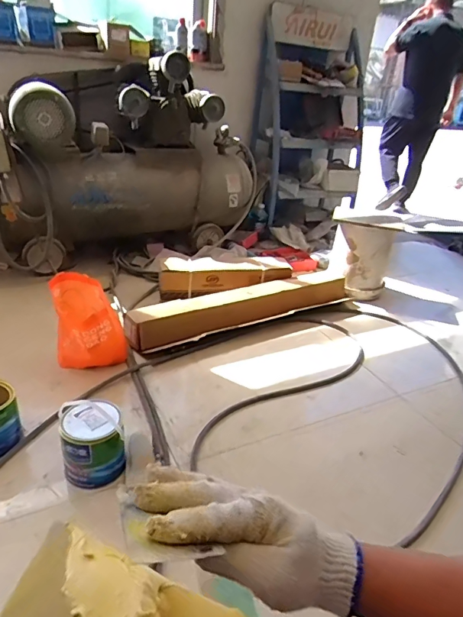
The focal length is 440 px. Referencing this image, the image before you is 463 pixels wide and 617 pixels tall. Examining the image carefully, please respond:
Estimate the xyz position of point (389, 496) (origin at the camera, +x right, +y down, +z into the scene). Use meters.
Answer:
(0.417, 0.498, 1.168)

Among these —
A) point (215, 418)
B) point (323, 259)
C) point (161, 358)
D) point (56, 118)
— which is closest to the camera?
point (215, 418)

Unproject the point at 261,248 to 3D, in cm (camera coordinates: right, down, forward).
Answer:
(18.6, -37.0, 272.3)

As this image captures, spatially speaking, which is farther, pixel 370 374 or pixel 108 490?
pixel 370 374

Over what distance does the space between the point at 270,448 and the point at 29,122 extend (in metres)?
1.624

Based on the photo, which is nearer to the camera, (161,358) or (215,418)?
(215,418)

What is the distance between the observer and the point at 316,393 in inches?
61.64

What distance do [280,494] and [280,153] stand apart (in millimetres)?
1978

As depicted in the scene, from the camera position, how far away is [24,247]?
202.6 cm

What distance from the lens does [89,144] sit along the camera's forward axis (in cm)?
207.8

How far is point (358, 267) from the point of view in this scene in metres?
2.155

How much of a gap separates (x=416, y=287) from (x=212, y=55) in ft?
5.750

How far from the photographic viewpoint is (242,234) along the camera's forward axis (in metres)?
2.703

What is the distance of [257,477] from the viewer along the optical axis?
115.1 centimetres

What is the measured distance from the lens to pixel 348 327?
1976mm

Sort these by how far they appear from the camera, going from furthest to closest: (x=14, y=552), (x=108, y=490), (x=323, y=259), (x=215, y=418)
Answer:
(x=323, y=259)
(x=215, y=418)
(x=108, y=490)
(x=14, y=552)

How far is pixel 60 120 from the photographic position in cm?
184.7

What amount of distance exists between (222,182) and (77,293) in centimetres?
122.7

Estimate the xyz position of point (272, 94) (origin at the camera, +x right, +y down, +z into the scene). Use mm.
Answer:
(216, -1131, 2330)

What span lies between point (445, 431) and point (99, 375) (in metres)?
1.181

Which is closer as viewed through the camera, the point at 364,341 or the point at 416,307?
the point at 364,341

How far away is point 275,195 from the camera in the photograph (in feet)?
9.111

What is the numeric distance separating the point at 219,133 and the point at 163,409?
5.468 feet
